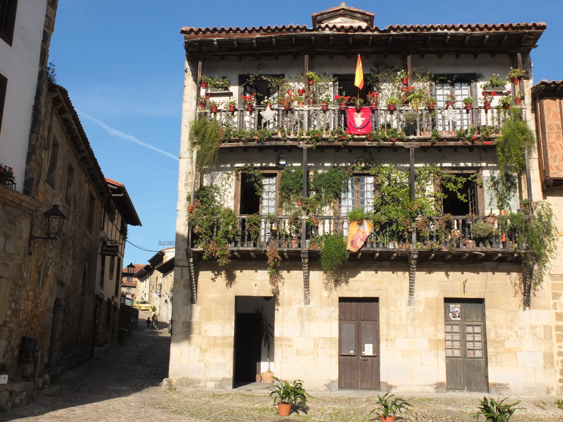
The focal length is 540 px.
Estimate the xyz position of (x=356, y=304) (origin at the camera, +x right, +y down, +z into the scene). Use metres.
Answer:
(2.03, 2.52, 14.44)

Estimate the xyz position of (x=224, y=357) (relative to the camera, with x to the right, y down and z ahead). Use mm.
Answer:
(-1483, 3835, 14122)

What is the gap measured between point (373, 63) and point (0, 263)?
441 inches

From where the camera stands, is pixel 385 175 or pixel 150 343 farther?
pixel 150 343

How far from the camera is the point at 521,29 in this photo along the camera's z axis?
14.8 meters

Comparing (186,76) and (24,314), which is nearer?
(24,314)

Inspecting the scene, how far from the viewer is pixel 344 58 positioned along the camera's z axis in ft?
52.8

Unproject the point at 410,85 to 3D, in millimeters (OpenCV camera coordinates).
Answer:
(3659, -3551, 15157)

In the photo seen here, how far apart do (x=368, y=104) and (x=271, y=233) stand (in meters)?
4.85

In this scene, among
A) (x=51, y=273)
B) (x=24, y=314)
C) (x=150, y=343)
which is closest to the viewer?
(x=24, y=314)

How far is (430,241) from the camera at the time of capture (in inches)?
543

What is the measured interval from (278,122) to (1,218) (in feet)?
24.3

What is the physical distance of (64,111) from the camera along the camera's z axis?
1448 cm

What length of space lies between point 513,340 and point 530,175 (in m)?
4.51

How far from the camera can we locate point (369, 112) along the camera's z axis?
49.0ft

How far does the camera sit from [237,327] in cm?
1627

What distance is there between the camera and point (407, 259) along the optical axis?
46.7 ft

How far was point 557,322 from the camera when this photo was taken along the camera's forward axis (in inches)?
547

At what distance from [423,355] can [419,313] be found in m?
1.06

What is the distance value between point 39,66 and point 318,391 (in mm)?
10460

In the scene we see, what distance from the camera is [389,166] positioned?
15092 millimetres

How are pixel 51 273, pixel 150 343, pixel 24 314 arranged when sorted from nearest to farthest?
pixel 24 314 → pixel 51 273 → pixel 150 343
